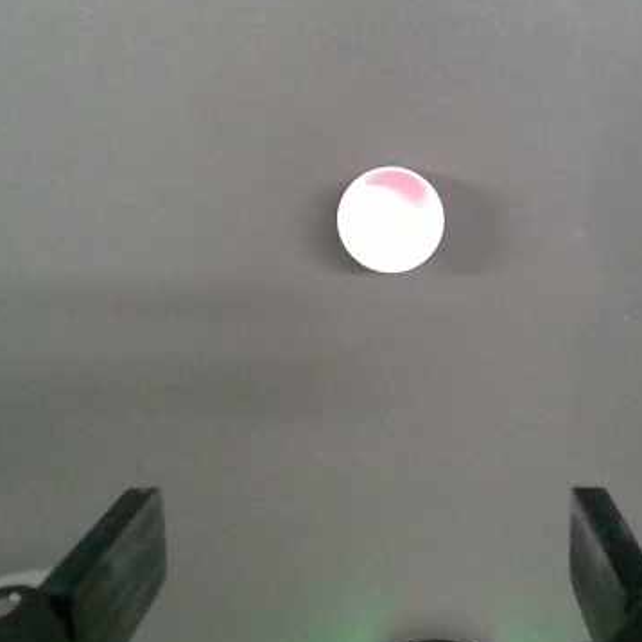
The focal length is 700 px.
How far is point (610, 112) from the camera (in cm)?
55.0
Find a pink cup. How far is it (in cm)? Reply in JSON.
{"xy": [391, 219], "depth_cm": 53.2}
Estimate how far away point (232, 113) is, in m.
0.553
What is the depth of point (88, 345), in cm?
60.6
